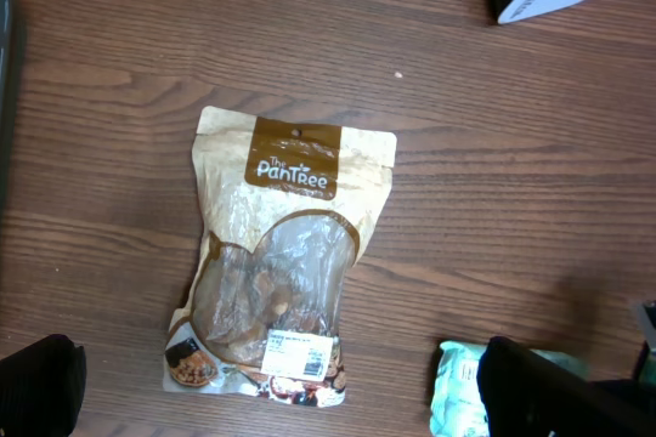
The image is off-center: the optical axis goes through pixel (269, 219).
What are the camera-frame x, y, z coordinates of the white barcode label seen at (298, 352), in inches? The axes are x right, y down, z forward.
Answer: (0.8, 3.9, 11.6)
